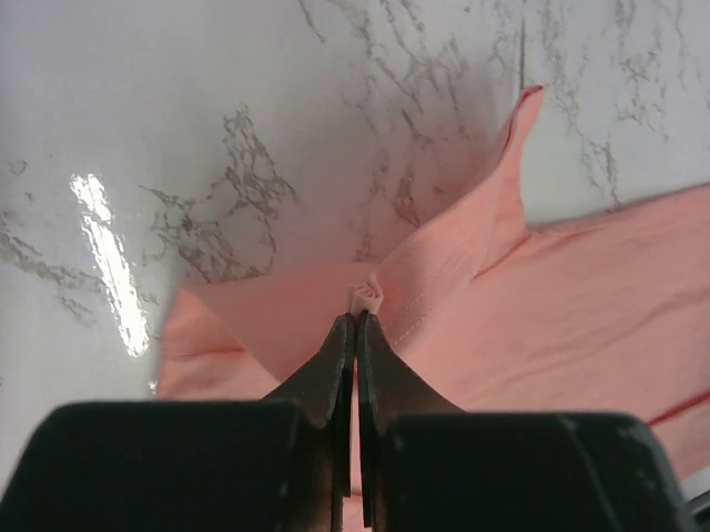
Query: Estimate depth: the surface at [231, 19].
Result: 175 mm.
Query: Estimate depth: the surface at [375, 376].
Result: 89 mm.
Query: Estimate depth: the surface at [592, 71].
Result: 250 mm.
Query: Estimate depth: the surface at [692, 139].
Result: 302 mm.
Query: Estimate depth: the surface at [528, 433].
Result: 32 mm.
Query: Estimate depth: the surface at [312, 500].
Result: 50 mm.
